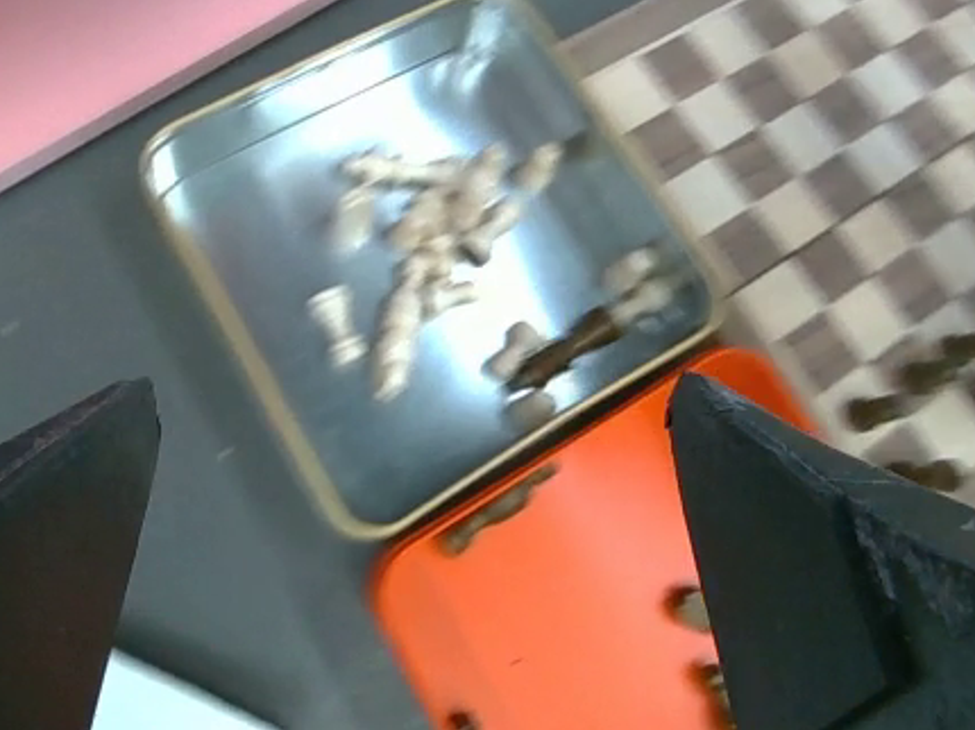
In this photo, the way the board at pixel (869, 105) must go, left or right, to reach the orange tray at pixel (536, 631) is left.
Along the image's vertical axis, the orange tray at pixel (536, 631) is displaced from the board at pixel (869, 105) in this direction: down.
